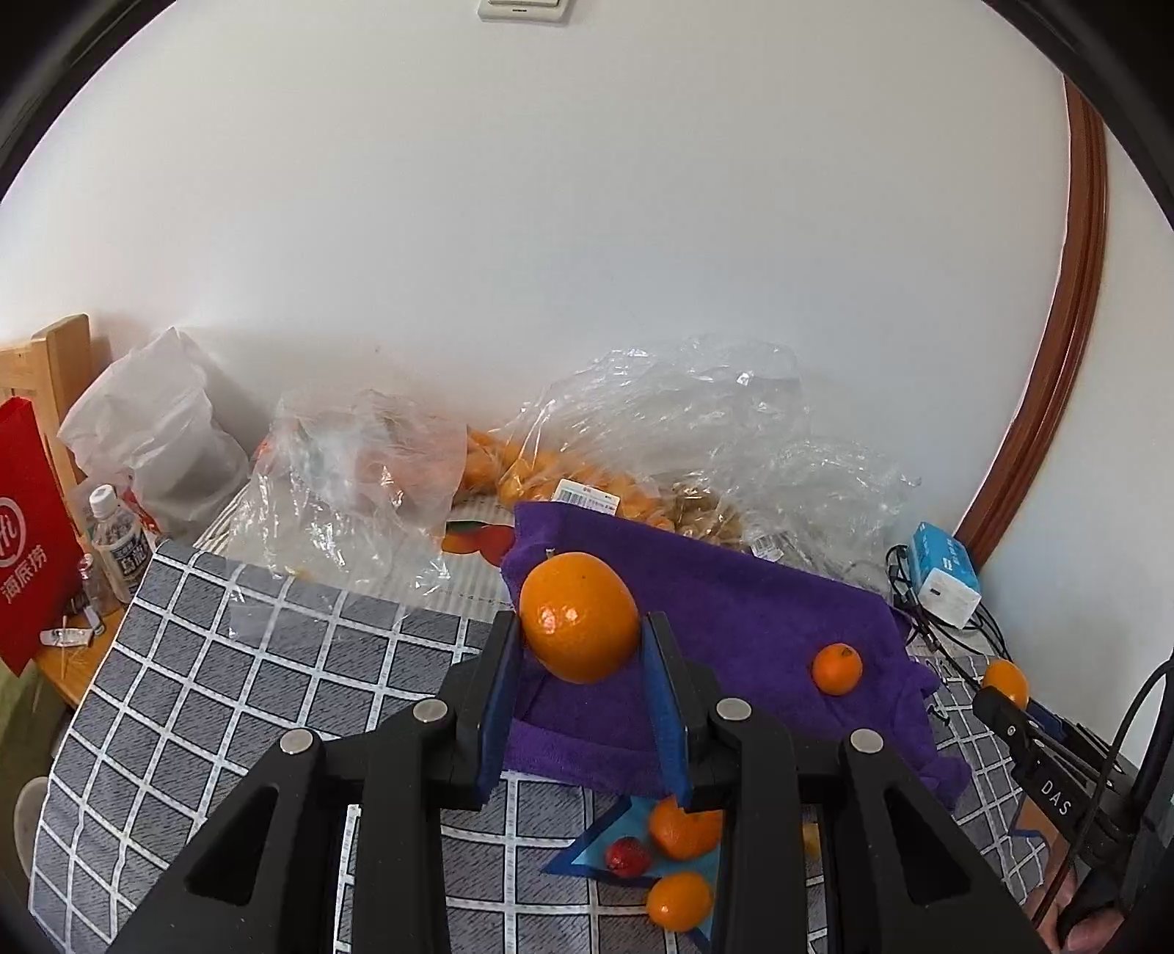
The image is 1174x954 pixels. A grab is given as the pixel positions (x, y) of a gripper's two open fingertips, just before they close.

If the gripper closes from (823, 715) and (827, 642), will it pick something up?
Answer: Yes

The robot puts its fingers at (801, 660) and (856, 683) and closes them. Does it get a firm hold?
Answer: Yes

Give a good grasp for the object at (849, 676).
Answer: [[790, 652], [866, 700]]

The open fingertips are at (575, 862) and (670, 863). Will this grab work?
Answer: No

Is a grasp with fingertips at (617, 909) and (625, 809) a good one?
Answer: Yes

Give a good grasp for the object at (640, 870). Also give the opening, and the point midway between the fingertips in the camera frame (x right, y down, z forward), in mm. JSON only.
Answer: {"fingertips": [[605, 824], [641, 895]], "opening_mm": 45, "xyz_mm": [22, 180, 180]}

